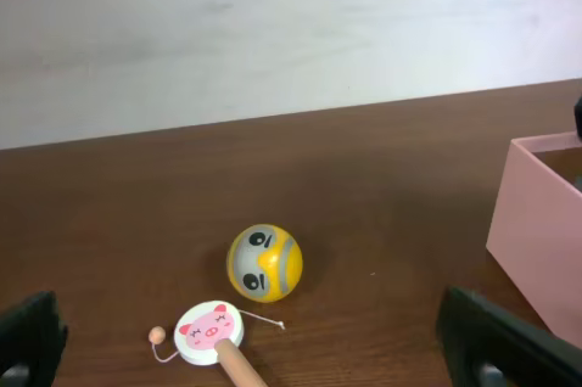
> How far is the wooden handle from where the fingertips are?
0.183 metres
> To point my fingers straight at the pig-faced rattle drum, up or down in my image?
down
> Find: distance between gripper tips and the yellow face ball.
0.188 metres
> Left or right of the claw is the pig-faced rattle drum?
left
